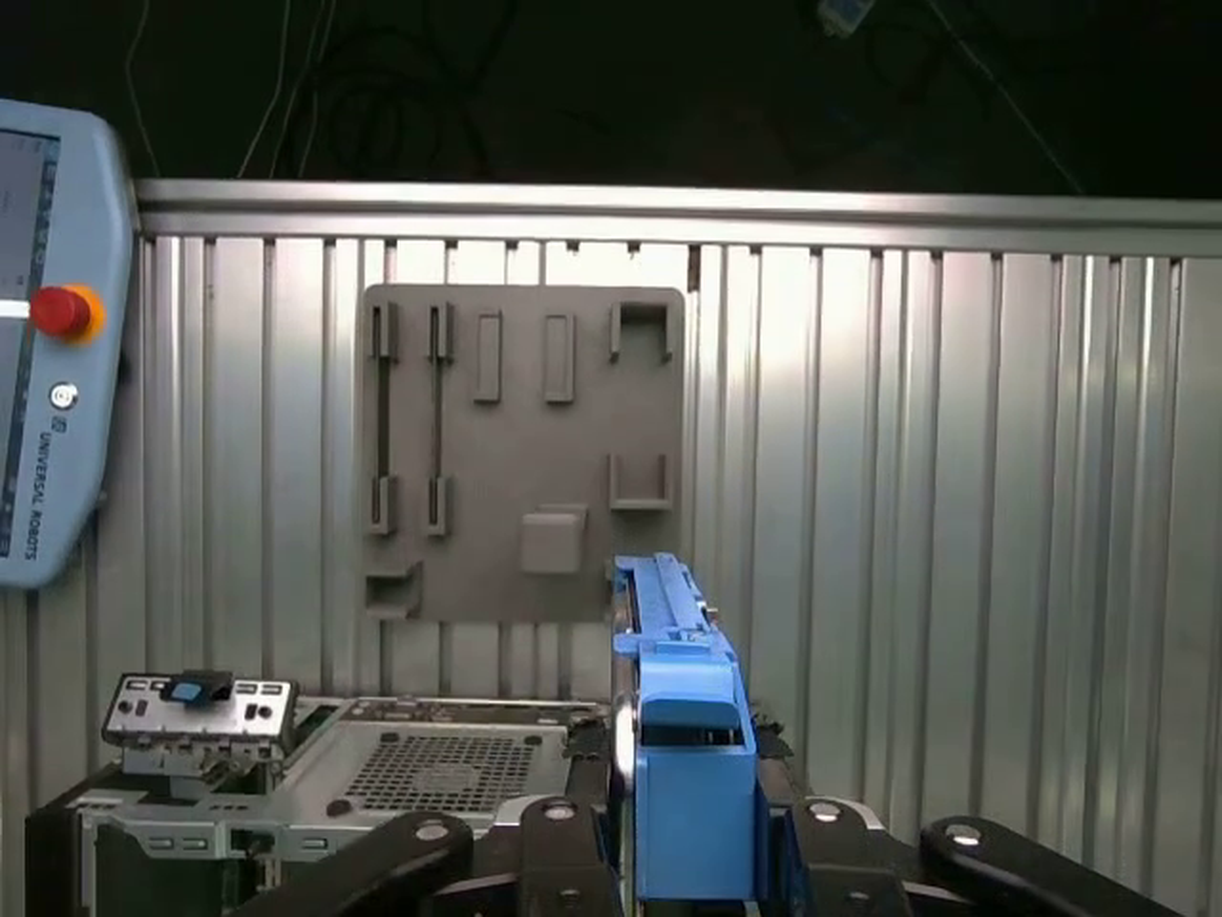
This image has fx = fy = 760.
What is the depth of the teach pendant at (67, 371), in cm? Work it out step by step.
True size ≈ 27.3 cm
Edges: (67, 109), (67, 556)
Size in the image = 556 - 109 = 447 px
Depth = focal length * true size / size in the image = 760 * 27.3 / 447 = 46.4 cm
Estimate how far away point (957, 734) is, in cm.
50.4
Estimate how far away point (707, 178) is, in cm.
130.9
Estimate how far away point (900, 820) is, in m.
0.51
